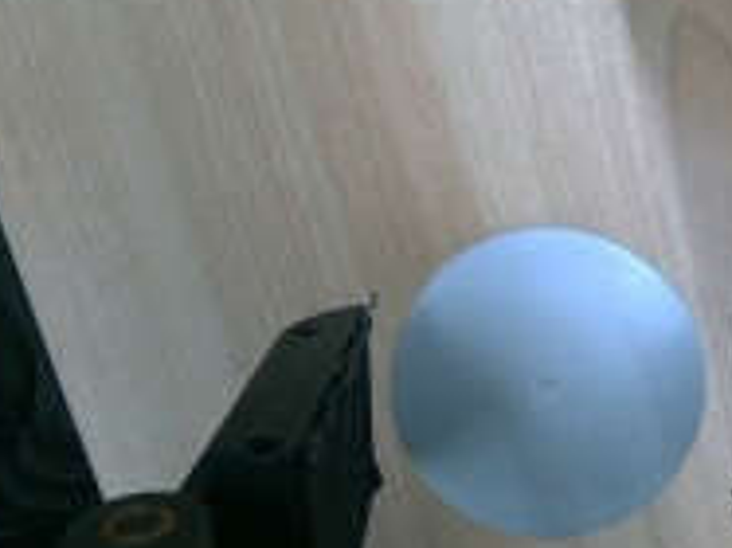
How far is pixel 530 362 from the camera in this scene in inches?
4.22

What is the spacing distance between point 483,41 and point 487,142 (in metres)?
0.018

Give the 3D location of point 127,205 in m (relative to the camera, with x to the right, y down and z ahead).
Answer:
(-0.044, -0.013, 0.168)

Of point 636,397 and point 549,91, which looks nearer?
point 636,397

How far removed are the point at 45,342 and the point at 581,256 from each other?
110mm

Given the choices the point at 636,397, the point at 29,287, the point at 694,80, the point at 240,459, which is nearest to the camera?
the point at 240,459

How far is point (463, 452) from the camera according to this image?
10.9cm

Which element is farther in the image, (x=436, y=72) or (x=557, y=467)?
(x=436, y=72)

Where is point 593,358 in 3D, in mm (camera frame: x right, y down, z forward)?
(29, 11, 106)

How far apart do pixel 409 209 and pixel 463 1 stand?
0.128ft

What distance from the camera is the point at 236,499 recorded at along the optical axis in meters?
0.073

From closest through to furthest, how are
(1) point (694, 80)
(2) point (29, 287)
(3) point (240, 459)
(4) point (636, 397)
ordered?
(3) point (240, 459) < (4) point (636, 397) < (1) point (694, 80) < (2) point (29, 287)

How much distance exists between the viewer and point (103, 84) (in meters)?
0.168

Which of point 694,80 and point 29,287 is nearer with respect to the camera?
point 694,80

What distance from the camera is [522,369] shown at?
10.7cm

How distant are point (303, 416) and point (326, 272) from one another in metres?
0.086

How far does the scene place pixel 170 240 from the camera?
16.7cm

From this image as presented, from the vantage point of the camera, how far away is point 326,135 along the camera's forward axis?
0.162m

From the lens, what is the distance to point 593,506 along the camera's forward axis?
10.6 cm

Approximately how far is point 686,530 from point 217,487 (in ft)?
0.375

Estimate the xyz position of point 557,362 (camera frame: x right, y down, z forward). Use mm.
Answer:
(25, 11, 106)

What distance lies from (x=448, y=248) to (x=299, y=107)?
0.038 meters

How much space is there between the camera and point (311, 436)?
0.076 metres
